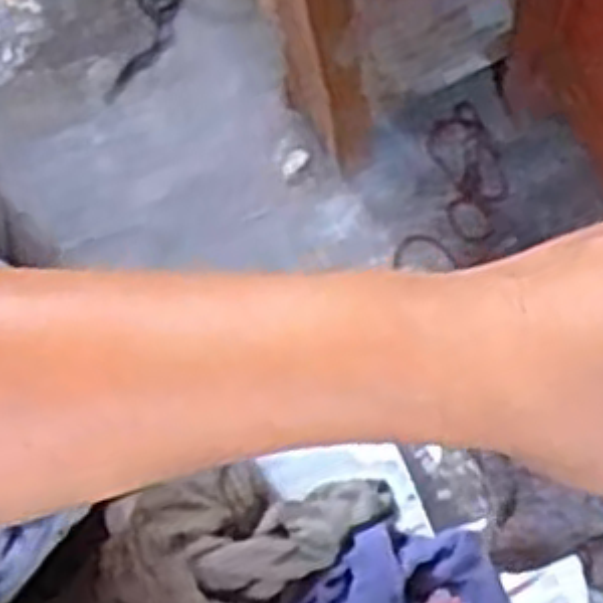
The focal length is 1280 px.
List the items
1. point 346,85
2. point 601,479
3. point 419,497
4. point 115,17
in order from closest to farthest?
point 601,479, point 346,85, point 419,497, point 115,17

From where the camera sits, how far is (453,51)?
2.729ft

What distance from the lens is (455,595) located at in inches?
31.71

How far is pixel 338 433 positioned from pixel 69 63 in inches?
27.34

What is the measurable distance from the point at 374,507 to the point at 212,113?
320 mm

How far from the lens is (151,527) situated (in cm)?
83.7

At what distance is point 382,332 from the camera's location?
34.4 centimetres

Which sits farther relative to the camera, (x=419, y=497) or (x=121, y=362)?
(x=419, y=497)

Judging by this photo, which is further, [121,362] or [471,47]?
[471,47]

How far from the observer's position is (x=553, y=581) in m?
0.852

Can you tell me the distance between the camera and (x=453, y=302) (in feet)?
1.139

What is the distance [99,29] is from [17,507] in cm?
68.0

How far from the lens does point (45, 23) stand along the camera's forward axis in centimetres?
99.3

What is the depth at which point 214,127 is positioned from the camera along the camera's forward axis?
3.138 feet

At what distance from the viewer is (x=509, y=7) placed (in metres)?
0.809

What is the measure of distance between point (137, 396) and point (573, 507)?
5.30 inches

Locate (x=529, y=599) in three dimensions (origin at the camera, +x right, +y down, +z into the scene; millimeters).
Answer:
(152, 199, 846)

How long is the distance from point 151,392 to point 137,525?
1.701 ft

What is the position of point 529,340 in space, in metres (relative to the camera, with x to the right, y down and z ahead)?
(0.061, 0.010, 0.337)

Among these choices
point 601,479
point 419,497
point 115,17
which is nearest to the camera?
point 601,479

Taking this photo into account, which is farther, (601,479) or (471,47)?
(471,47)

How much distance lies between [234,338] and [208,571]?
49.7 centimetres

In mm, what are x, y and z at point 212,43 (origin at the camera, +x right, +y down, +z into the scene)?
(-67, -194, 971)
